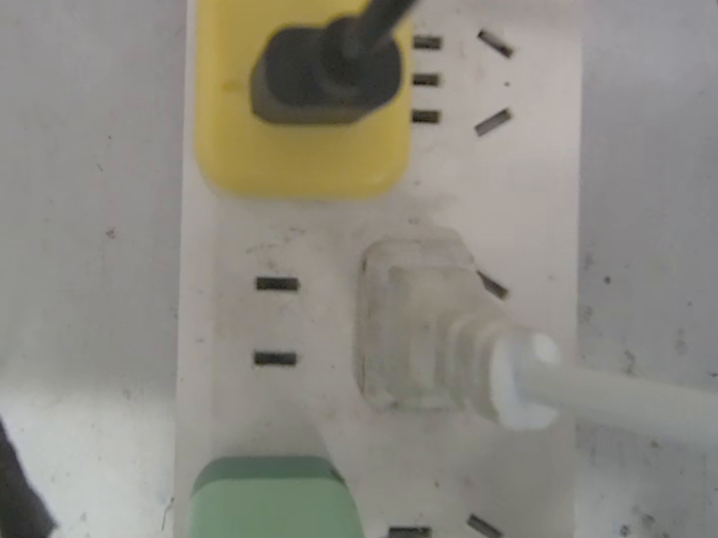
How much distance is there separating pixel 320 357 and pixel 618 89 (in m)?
0.09

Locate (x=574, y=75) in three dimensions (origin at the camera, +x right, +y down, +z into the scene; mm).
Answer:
(39, -34, 133)

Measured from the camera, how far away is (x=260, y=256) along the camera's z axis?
0.12 m

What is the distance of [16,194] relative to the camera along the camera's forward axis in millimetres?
130

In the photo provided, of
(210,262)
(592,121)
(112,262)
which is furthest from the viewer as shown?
(592,121)

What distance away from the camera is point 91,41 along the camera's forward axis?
0.13 metres

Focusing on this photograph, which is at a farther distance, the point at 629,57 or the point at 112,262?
the point at 629,57

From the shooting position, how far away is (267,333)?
0.395 ft

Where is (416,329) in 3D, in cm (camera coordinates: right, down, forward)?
(0.8, 0.8, 11.3)

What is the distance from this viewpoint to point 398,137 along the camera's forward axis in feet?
0.35

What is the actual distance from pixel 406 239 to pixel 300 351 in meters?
0.03

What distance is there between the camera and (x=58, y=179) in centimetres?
13.2

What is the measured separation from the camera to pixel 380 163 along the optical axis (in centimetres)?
10.7

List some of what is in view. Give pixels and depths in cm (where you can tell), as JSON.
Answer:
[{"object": "translucent plug", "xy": [417, 329], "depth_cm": 11.3}, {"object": "yellow adapter", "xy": [300, 16]}]

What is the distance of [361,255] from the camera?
0.405 feet

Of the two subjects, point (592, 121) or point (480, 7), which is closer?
point (480, 7)
